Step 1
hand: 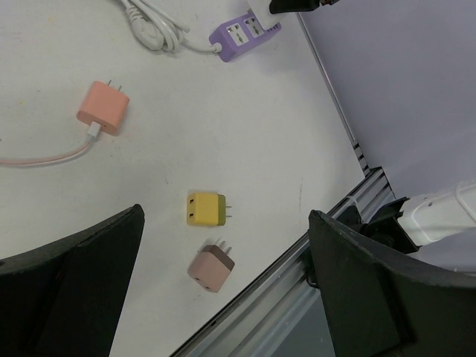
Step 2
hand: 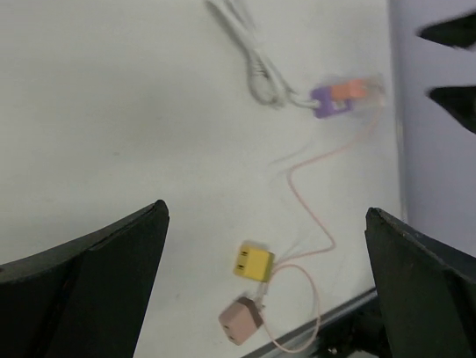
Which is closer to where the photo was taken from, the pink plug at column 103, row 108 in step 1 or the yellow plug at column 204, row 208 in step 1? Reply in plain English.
Of the pink plug at column 103, row 108 in step 1 and the yellow plug at column 204, row 208 in step 1, nearest the camera position is the pink plug.
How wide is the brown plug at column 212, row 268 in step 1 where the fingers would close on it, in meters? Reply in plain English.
A gripper closing on the brown plug at column 212, row 268 in step 1 needs an opening of about 0.049 m.
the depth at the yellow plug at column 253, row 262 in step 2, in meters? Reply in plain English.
Relative to the camera, the yellow plug at column 253, row 262 in step 2 sits at a depth of 0.455 m.
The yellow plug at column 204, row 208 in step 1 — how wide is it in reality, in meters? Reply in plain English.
A grasp on the yellow plug at column 204, row 208 in step 1 requires a jaw opening of about 0.052 m.
